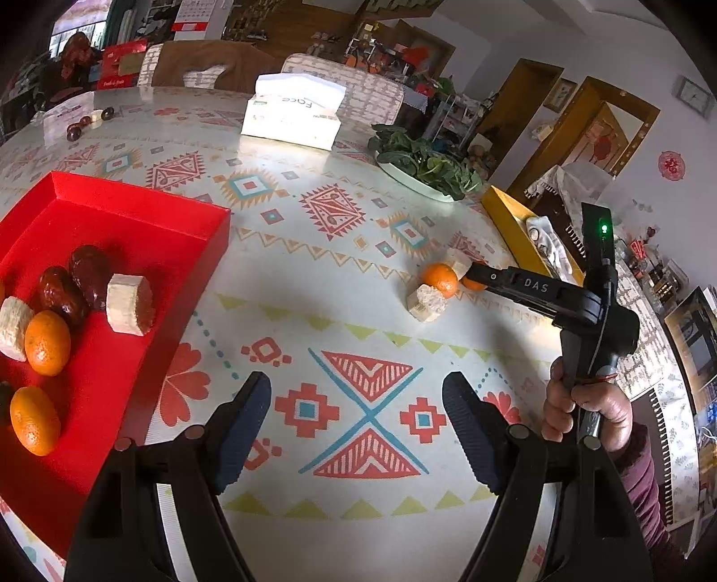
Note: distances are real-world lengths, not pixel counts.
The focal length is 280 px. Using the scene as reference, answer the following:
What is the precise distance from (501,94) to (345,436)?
165.64 inches

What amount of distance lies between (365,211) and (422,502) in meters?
0.279

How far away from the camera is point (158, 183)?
20.3cm

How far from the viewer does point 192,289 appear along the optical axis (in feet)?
0.457

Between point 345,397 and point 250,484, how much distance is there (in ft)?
0.251

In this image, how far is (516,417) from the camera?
19.9 centimetres

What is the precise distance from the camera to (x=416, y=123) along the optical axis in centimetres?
319.5

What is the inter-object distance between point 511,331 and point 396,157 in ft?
0.940

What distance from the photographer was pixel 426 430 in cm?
16.4

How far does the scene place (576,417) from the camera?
15.6cm

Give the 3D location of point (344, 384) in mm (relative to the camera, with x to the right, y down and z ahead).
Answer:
(-8, 51, 164)

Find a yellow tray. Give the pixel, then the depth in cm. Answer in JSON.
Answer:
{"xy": [515, 228], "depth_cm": 39.9}

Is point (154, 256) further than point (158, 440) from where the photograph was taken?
Yes

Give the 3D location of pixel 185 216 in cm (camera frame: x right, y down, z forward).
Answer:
(-12.6, -6.2, 16.7)

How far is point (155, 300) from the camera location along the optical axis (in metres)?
0.141

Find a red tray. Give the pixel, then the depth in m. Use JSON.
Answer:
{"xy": [148, 211], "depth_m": 0.160}

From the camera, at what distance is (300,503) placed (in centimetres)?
11.1

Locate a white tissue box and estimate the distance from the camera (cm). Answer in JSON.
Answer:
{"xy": [291, 114], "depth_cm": 30.5}

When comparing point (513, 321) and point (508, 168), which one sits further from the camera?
point (508, 168)

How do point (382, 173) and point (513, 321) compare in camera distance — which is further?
point (382, 173)
